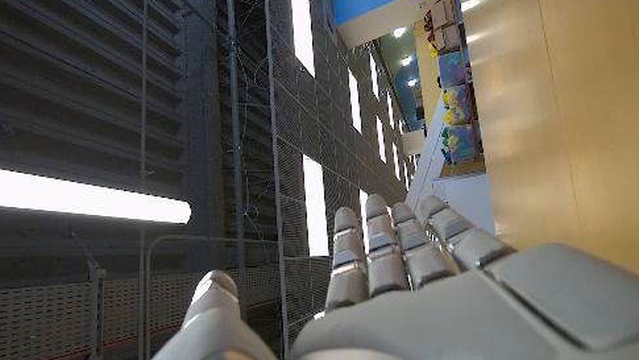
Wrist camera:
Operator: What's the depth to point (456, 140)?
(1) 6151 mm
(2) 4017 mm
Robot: (2)
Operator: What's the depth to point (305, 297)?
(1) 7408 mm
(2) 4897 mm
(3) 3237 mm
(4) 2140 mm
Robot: (3)
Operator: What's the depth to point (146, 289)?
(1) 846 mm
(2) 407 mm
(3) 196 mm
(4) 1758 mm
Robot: (4)
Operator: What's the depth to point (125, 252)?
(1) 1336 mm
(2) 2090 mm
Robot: (2)
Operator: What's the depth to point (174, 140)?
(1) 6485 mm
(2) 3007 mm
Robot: (2)
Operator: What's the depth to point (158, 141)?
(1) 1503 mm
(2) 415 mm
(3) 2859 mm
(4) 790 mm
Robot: (3)
